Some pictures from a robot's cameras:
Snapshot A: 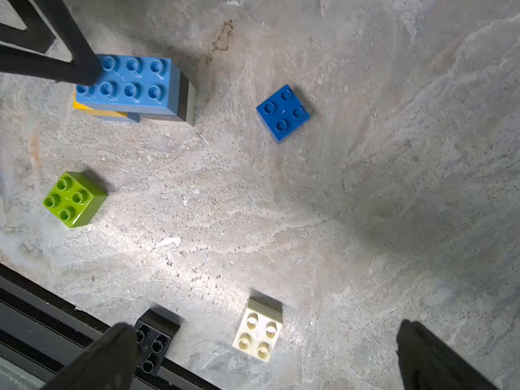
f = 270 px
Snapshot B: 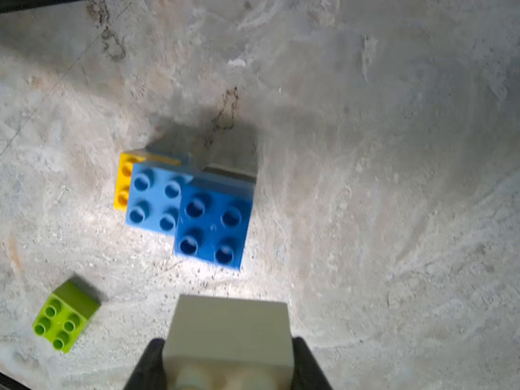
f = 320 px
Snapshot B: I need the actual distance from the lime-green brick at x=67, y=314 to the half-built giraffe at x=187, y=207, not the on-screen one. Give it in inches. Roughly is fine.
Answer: ~6 inches
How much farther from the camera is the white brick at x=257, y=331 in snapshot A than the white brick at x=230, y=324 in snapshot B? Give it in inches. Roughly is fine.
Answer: 6 inches
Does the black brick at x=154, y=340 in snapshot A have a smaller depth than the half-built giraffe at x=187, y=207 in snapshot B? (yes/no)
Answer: no
